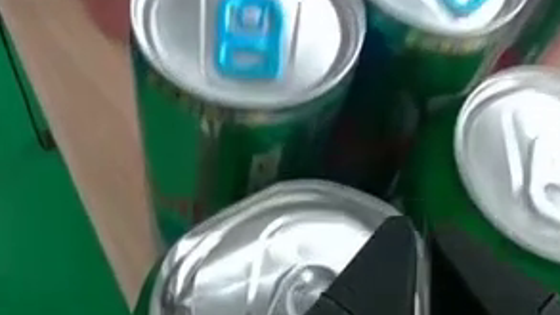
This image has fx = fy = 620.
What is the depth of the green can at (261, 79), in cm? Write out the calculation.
Actual size: about 4.8 cm
Endpoints: (137, 90), (352, 72)
Size in pixels = sqrt((352 - 137)^2 + (90 - 72)^2) = 216 px
Depth = focal length * actual size / size in pixels = 620 * 4.8 / 216 = 13.8 cm
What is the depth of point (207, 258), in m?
0.117
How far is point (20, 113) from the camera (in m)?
0.410
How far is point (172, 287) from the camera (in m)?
0.113
